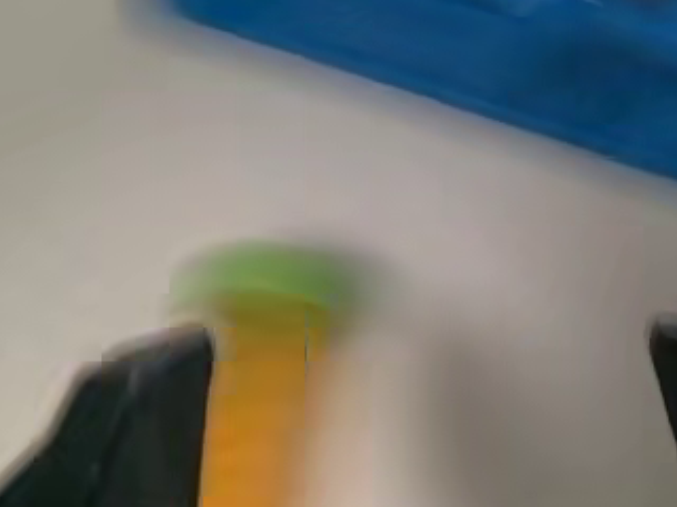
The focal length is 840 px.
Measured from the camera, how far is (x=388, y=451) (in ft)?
0.60

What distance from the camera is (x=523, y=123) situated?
0.22m

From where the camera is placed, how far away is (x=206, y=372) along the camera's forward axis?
10.4 cm

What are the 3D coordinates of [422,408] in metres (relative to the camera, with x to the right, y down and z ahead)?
(0.019, 0.035, 0.186)

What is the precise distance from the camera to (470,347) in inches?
7.63

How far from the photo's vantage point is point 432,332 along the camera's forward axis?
0.643ft

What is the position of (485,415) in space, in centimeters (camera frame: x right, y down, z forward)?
(3.3, 3.6, 18.5)

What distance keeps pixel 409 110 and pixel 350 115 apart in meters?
0.02

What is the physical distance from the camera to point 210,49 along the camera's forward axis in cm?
23.9

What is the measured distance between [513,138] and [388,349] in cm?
6.7

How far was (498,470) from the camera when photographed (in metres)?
0.18

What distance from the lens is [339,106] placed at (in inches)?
8.95

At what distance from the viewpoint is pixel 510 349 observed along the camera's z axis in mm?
193

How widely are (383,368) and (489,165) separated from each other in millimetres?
62

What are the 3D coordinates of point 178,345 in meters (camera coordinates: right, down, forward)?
(-0.018, 0.010, 0.095)

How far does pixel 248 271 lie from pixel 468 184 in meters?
0.06
